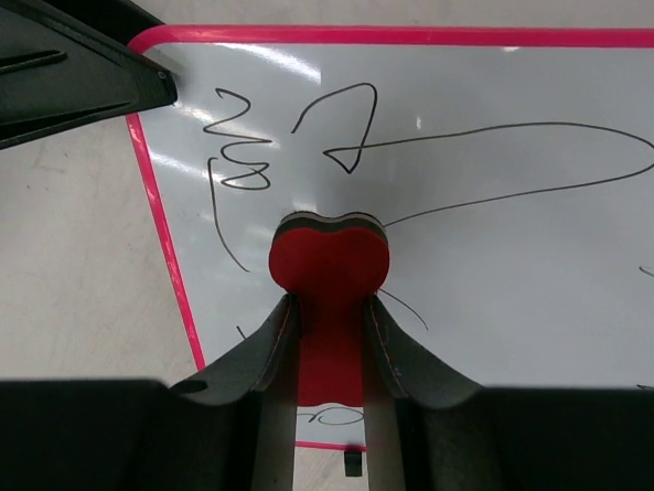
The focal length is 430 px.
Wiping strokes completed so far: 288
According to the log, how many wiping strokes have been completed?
288 strokes
depth of the red bone-shaped foam eraser at x=330, y=259
I need it in inches. Say it as you would aloud.
six inches
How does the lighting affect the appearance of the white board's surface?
Overhead light produces bright, glossy reflections near the upper left of the board.
Find the depth of the spot at x=557, y=254. I need it in inches. Say it as you would aloud.
eight inches
How far away does the spot at x=212, y=140 sit from the point where this was shot, in inches? Say it as you would aloud.
seven inches
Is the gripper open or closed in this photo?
The gripper is closed around the red object.
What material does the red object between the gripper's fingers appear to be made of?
Foam, possibly with felt
Taking 7 inches as the threshold, is the spot at x=127, y=306 beyond it from the camera? (yes/no)
yes
